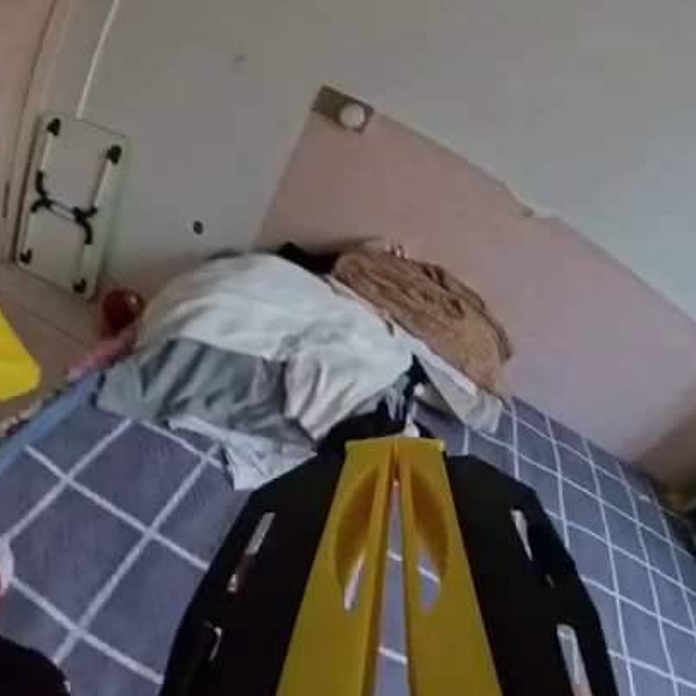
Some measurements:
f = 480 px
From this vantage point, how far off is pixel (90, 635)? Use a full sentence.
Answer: As far as I can tell, pixel (90, 635) is 54.0 cm from the camera.
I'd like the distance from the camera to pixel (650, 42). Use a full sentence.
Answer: Relative to the camera, pixel (650, 42) sits at a depth of 115.7 cm.
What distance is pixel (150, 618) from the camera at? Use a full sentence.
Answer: The distance between the camera and pixel (150, 618) comes out to 59.7 cm.
